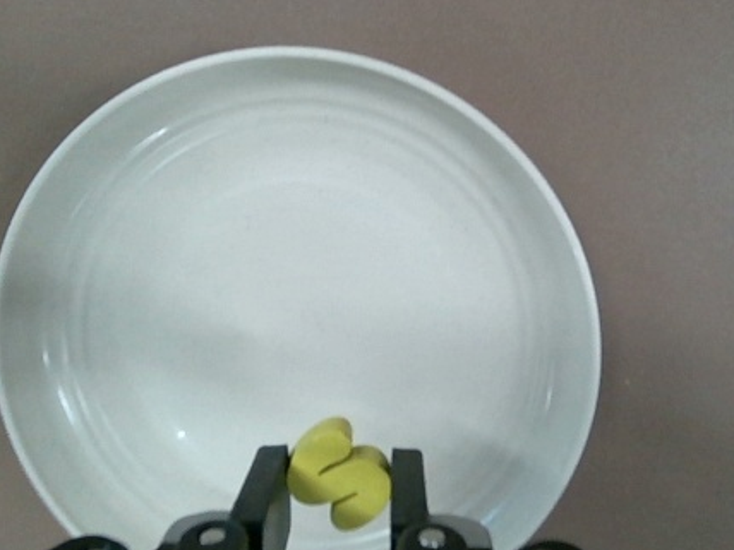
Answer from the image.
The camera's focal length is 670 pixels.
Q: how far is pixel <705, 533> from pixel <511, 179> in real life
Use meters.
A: About 0.157 m.
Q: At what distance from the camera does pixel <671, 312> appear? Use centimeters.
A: 23.2 cm.
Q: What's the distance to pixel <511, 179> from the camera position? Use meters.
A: 0.207 m.
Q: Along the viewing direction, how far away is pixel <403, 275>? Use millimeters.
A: Roughly 230 mm.
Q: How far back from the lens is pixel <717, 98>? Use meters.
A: The depth is 0.217 m.
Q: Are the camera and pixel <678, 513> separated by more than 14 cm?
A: Yes
